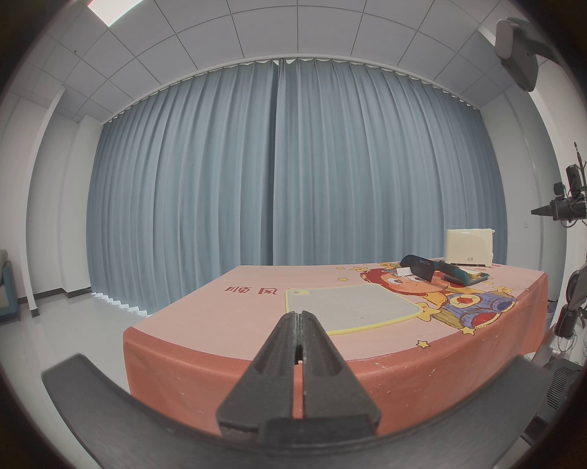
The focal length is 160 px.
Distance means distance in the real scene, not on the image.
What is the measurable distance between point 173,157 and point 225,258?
1.134 m

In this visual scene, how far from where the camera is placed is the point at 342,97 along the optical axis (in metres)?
1.194

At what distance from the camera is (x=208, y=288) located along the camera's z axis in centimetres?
39.9

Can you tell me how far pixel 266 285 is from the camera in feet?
1.457

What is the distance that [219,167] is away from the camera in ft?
3.941

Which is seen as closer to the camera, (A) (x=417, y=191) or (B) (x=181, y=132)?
(A) (x=417, y=191)

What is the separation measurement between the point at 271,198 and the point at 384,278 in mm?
968

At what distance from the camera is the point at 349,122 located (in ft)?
3.887

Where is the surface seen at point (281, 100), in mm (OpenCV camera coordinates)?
(-106, -1215, 1175)

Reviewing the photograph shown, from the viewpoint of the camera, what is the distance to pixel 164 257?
1.259m

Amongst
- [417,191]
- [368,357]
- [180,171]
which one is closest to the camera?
[368,357]

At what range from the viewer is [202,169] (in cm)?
121.9

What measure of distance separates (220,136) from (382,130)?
1465 mm

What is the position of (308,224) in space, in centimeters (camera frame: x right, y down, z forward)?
(11.9, -7.8, 121.1)

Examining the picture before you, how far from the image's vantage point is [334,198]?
1.196 meters

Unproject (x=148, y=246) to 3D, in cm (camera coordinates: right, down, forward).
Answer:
(-146.8, 12.5, 126.0)

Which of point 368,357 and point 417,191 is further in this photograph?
point 417,191

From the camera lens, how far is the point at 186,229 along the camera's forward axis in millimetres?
1258

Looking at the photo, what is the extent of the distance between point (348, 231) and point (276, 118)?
1.125 m

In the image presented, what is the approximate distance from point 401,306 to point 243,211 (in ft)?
3.835

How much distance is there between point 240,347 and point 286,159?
1.268 meters

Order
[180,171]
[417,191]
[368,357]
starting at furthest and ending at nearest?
[180,171], [417,191], [368,357]
